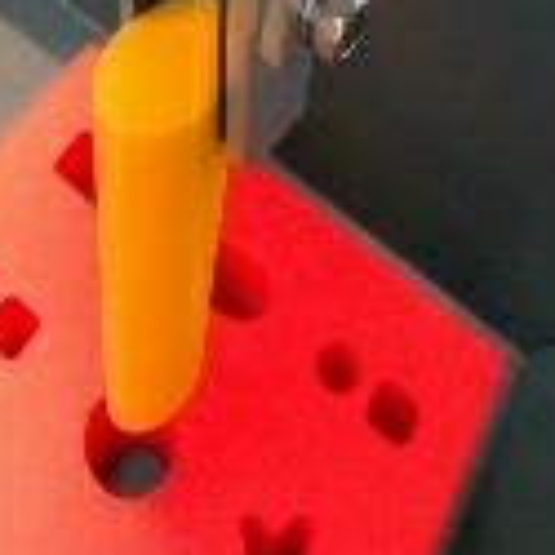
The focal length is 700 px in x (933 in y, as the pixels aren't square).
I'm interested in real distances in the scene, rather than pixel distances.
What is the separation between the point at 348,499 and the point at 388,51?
15.9cm

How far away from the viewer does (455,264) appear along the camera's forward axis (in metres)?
0.369

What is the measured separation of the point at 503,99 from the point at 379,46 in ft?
0.193

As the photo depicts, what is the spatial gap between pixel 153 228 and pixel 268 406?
0.138 meters

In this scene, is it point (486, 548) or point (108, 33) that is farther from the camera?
point (108, 33)

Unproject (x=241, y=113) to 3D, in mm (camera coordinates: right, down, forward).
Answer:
(-7, -24, 133)

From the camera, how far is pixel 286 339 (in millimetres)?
295

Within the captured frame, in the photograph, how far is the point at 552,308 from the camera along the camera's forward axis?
35.3 centimetres

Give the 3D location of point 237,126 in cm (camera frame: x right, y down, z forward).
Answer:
(-0.8, -2.2, 13.6)

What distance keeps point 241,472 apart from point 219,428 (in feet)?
0.051

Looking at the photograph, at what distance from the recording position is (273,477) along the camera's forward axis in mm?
271

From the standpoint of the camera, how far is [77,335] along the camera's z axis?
0.920 ft

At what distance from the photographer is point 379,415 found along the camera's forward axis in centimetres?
30.4

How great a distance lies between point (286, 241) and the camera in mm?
315

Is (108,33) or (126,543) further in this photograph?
(108,33)

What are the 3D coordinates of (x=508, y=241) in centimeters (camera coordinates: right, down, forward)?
(10.9, -1.4, 35.0)

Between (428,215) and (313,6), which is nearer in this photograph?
(313,6)

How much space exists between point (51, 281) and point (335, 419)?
0.125m

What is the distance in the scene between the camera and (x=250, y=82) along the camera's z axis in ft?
0.424

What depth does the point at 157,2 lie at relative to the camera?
0.148 metres

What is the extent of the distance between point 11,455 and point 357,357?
0.467ft

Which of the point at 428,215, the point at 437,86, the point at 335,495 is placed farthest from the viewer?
the point at 428,215

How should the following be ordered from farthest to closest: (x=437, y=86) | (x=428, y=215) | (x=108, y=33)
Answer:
1. (x=108, y=33)
2. (x=428, y=215)
3. (x=437, y=86)
